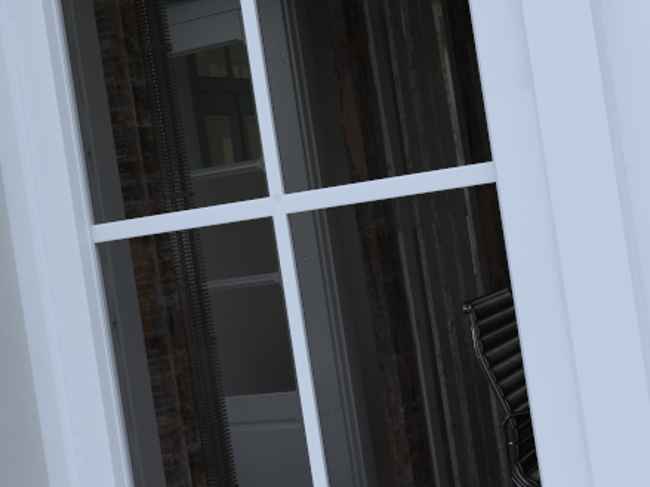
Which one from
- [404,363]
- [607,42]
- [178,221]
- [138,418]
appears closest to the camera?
[607,42]

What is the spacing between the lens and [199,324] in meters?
3.43

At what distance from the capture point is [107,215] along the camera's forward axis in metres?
3.17

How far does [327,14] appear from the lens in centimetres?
443

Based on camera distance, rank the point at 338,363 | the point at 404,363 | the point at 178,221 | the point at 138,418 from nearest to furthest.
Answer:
the point at 178,221, the point at 138,418, the point at 404,363, the point at 338,363

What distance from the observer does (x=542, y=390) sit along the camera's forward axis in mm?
1415

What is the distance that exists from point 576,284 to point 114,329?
195cm

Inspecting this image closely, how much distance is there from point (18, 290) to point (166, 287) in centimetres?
169

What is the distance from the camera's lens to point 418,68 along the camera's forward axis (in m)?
5.12

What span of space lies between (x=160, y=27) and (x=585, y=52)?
7.34 feet

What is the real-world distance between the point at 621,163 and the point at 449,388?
3.69 meters

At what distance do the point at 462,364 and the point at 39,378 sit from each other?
3604 millimetres

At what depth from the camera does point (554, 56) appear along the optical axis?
136 cm

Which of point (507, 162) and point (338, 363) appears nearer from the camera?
point (507, 162)

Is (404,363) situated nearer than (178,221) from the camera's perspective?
No

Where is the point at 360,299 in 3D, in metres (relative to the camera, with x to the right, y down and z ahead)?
(0.21, 0.34, 7.87)

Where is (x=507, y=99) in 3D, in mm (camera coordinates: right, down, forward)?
(192, -152, 1404)

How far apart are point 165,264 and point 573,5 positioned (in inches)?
84.3

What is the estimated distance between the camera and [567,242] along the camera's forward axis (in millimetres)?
1376

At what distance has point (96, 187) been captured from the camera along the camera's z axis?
3.16 metres

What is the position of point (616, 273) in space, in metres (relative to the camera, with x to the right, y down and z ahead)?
(0.30, 0.03, 1.36)

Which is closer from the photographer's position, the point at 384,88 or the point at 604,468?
the point at 604,468

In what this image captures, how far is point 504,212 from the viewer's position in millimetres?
1416
